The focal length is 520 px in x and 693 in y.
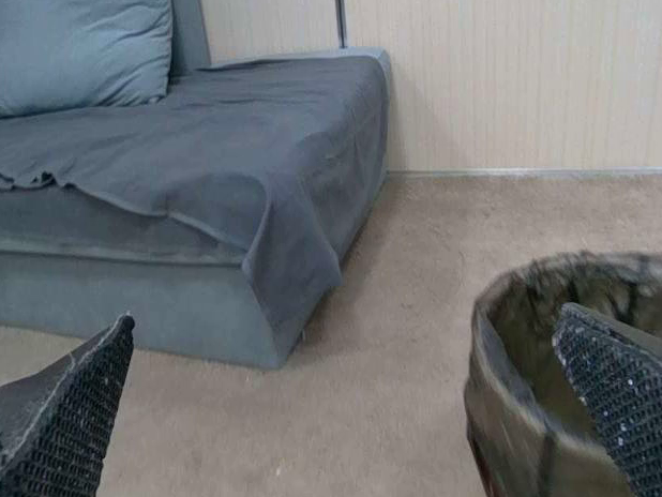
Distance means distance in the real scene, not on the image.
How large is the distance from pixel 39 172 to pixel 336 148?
568 mm

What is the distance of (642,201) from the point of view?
4.064 feet

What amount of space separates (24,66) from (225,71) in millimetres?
557

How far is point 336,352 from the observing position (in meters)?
0.98

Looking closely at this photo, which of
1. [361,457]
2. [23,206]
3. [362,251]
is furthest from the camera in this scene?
[362,251]

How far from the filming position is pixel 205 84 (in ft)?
4.48

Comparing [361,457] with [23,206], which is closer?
[361,457]

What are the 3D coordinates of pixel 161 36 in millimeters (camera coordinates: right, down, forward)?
(-447, -416, 1369)

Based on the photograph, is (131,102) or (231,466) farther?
(131,102)

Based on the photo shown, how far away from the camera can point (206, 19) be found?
1.59 m

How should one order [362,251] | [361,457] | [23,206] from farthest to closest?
[362,251], [23,206], [361,457]

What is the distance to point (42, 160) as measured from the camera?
102.1 cm

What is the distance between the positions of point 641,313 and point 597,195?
0.81 meters

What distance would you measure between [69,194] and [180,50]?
0.67 m

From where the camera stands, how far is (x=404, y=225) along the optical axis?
4.327 ft

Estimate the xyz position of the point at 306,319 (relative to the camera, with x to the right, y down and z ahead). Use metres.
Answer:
(-0.049, 0.106, 1.030)

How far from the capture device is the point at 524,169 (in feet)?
4.76

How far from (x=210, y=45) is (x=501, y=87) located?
857 mm

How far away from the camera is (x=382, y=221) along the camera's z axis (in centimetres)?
134.3

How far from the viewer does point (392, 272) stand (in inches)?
45.77

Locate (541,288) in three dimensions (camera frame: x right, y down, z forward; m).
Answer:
(0.232, 0.034, 0.592)

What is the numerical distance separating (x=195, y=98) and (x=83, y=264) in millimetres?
426
